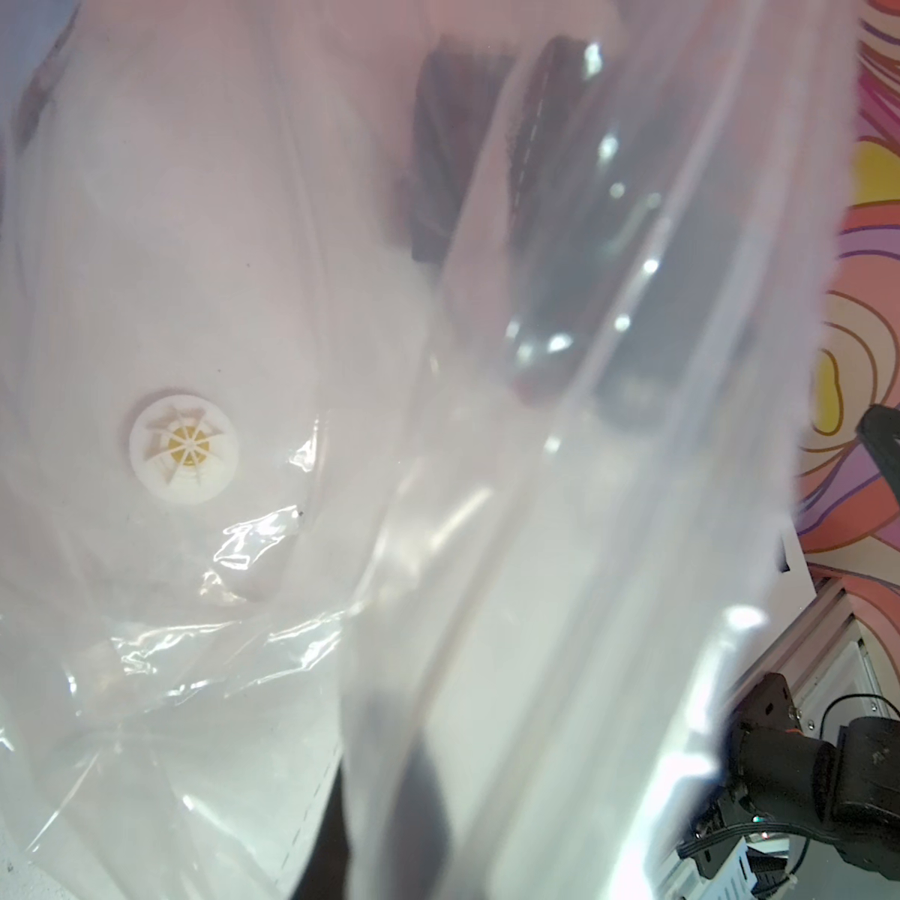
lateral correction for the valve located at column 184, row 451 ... left
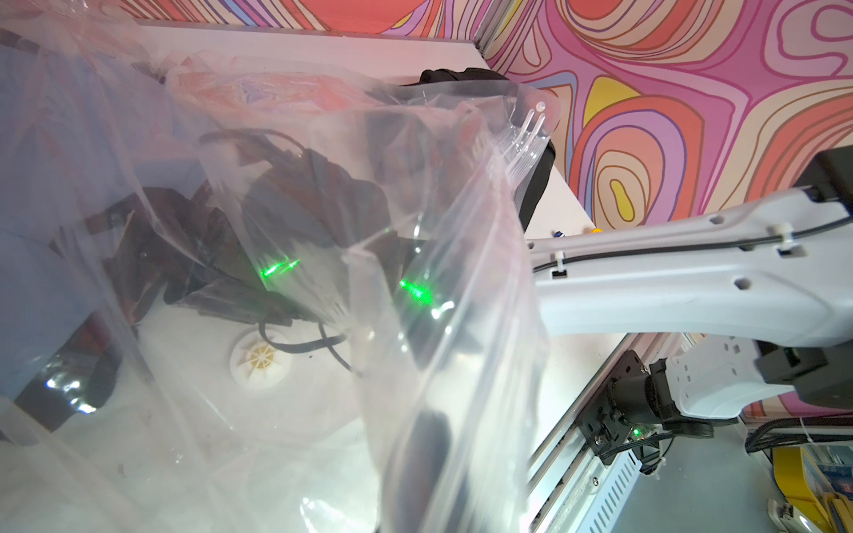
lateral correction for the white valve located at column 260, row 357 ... left
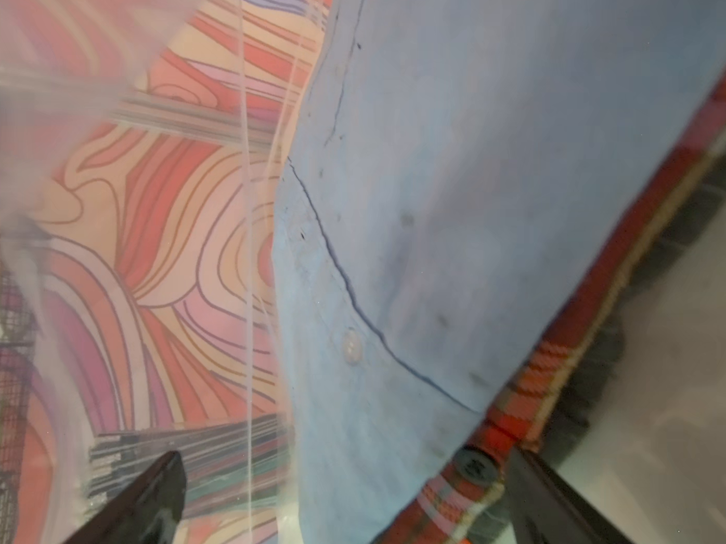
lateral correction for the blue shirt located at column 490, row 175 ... right
